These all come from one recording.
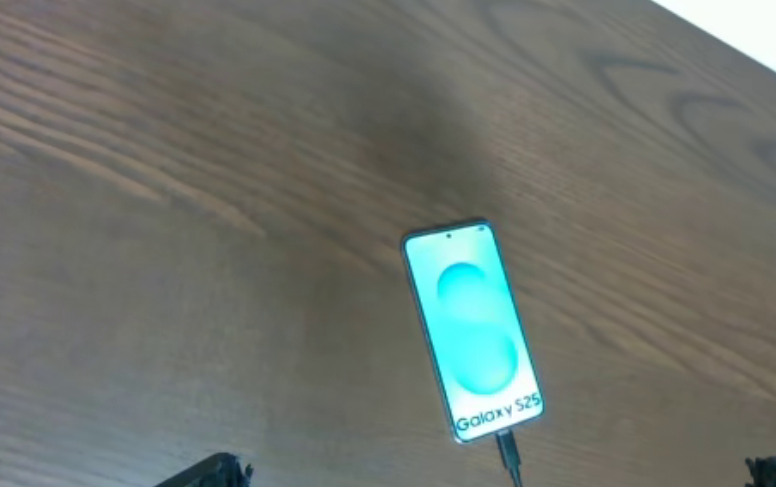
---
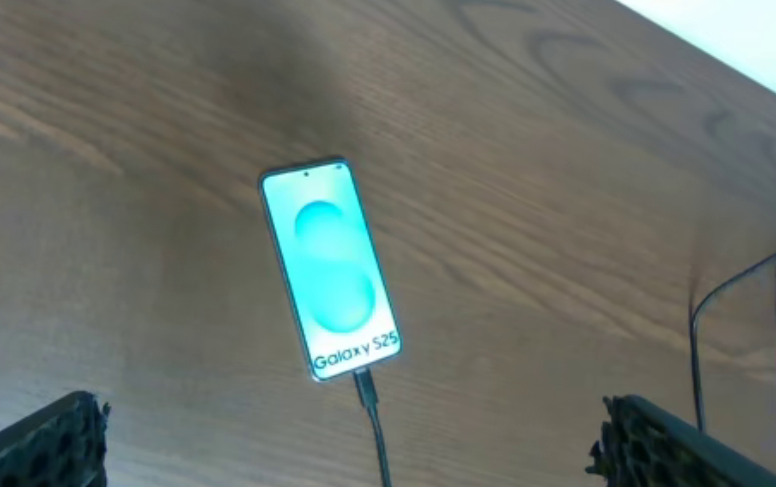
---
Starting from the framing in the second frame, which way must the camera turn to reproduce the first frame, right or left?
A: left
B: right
A
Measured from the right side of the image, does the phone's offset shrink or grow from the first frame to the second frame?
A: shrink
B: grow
B
